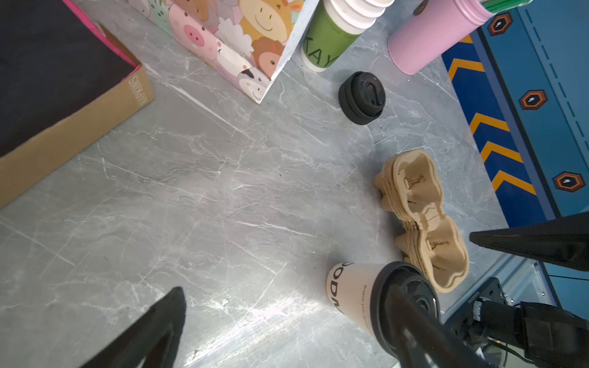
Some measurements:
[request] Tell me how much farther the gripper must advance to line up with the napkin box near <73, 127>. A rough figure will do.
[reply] 13cm.
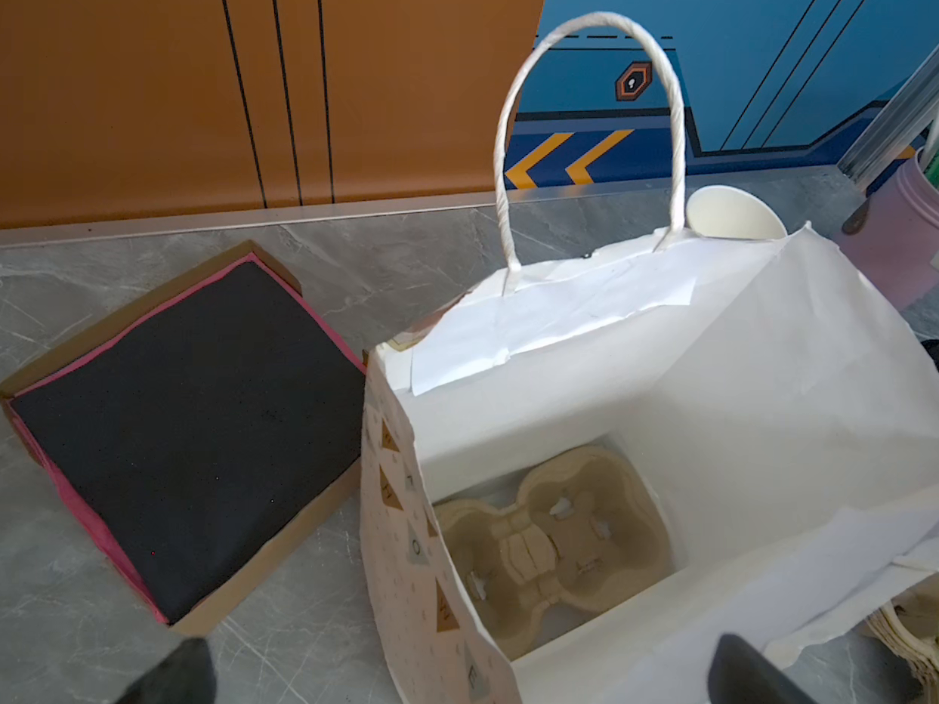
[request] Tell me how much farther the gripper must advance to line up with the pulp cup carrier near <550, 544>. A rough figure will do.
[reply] 21cm.
